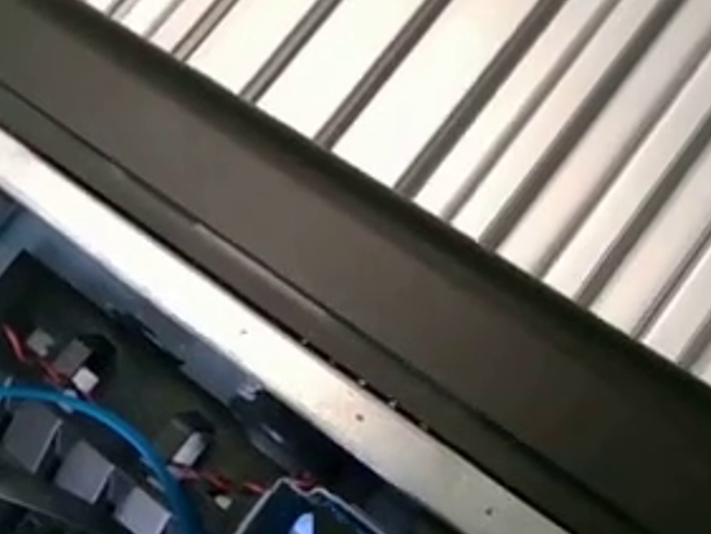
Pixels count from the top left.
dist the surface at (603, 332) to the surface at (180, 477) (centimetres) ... 11.7
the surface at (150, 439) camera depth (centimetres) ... 25.2
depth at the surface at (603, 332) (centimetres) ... 18.4
